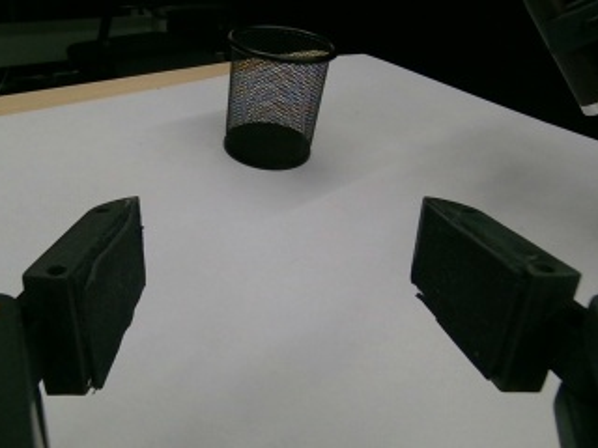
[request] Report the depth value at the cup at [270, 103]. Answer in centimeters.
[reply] The camera is 32.4 cm from the cup at [270, 103].
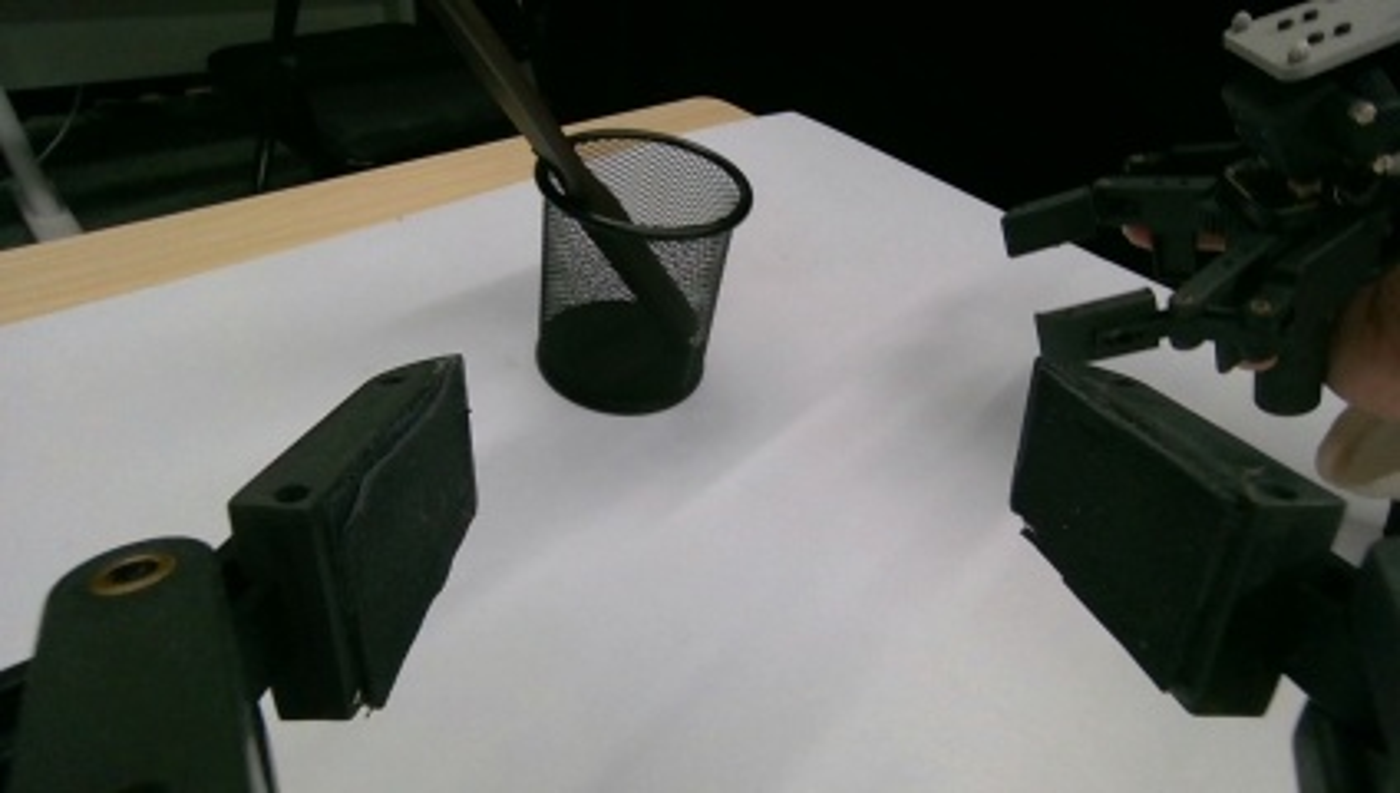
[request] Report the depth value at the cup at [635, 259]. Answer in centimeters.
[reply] The camera is 27.6 cm from the cup at [635, 259].
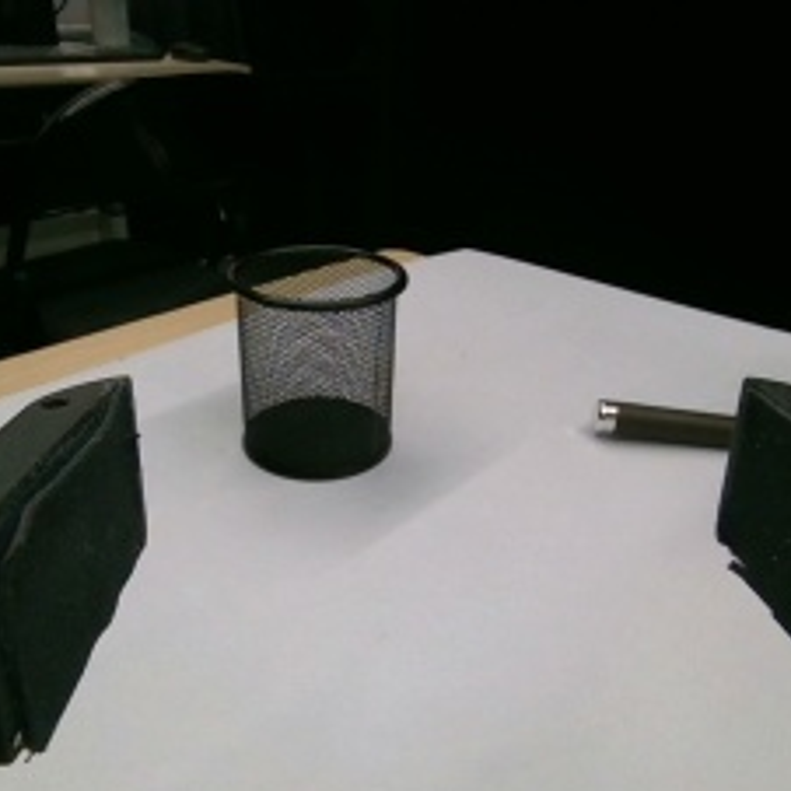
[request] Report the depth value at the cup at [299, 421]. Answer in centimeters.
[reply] The camera is 38.1 cm from the cup at [299, 421].
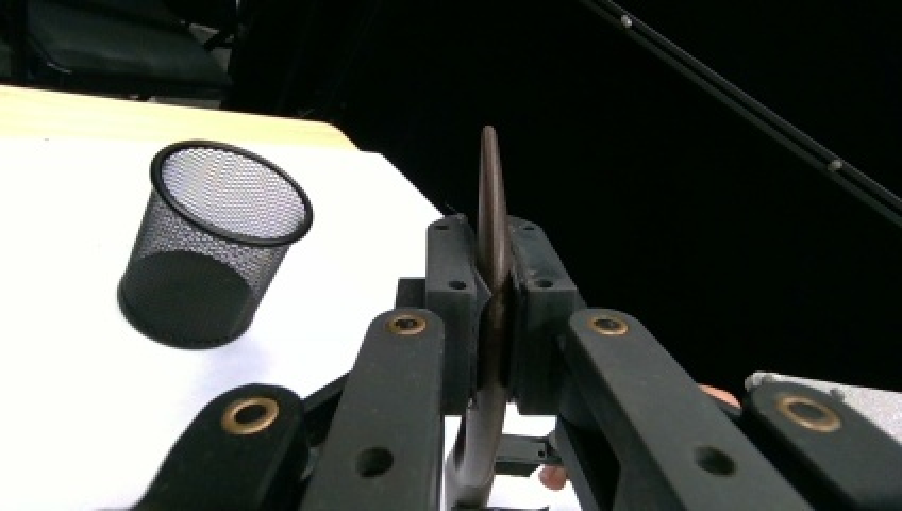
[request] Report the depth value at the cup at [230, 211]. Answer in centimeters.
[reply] The camera is 30.6 cm from the cup at [230, 211].
